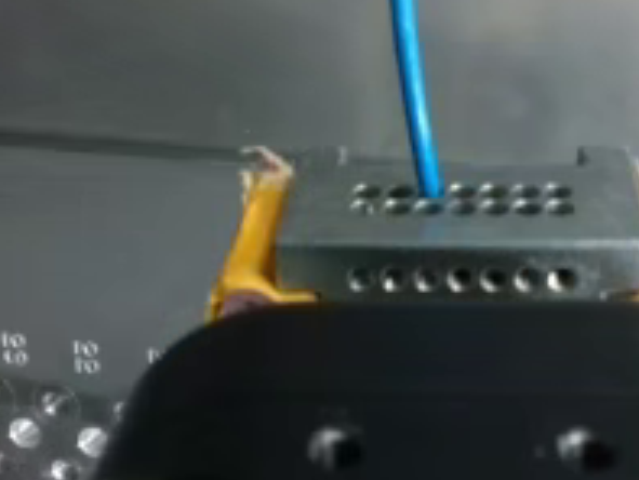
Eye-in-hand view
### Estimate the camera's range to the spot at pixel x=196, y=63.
Somewhere near 22.0 centimetres.

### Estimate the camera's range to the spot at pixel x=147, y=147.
Somewhere near 23.0 centimetres.

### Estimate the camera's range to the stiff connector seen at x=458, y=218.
Somewhere near 11.3 centimetres.

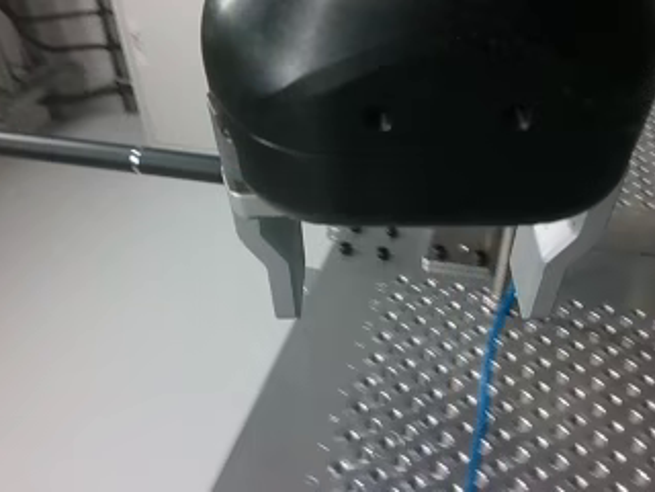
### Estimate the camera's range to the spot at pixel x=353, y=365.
Somewhere near 38.4 centimetres.

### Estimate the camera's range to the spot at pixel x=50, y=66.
Somewhere near 221.5 centimetres.

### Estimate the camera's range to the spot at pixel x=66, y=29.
Somewhere near 219.3 centimetres.

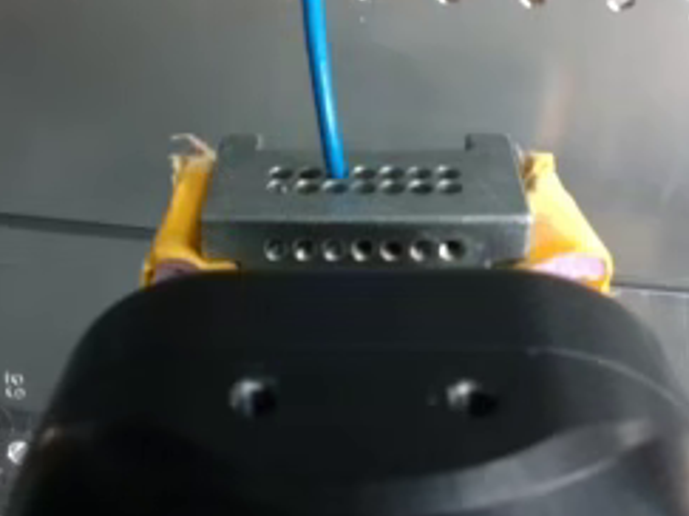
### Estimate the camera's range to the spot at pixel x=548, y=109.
Somewhere near 21.1 centimetres.

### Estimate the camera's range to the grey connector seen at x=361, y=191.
Somewhere near 11.8 centimetres.

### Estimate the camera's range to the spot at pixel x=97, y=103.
Somewhere near 23.4 centimetres.

